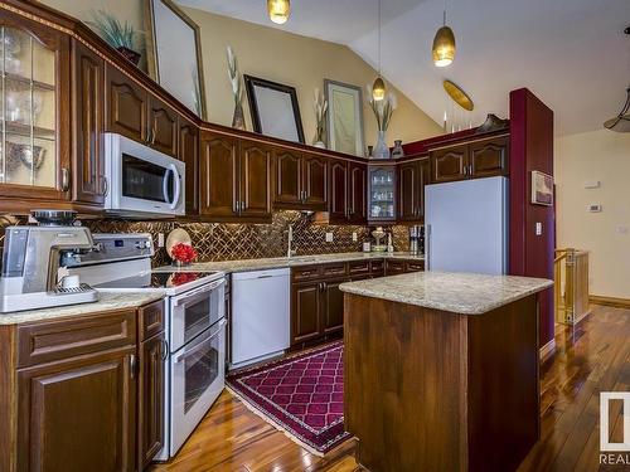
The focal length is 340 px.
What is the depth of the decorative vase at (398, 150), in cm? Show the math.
Edges: (398, 139), (398, 158)
Real size ≈ 25.2 cm
Size in pixels = 158 - 139 = 19 px
Depth = focal length × real size / size in pixels = 340 × 25.2 / 19 = 450.9 cm
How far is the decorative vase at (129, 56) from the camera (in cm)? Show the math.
Edges: (118, 46), (139, 63)
Real size ≈ 16.7 cm
Size in pixels = √((139 - 118)² + (63 - 46)²) = 27 px
Depth = focal length × real size / size in pixels = 340 × 16.7 / 27 = 210.3 cm
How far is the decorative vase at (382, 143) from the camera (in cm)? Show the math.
Edges: (381, 130), (381, 159)
Real size ≈ 38.9 cm
Size in pixels = 159 - 130 = 29 px
Depth = focal length × real size / size in pixels = 340 × 38.9 / 29 = 456.1 cm
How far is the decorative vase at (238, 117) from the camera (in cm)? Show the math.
Edges: (238, 104), (240, 130)
Real size ≈ 26.1 cm
Size in pixels = √((240 - 238)² + (130 - 104)²) = 26 px
Depth = focal length × real size / size in pixels = 340 × 26.1 / 26 = 341.3 cm
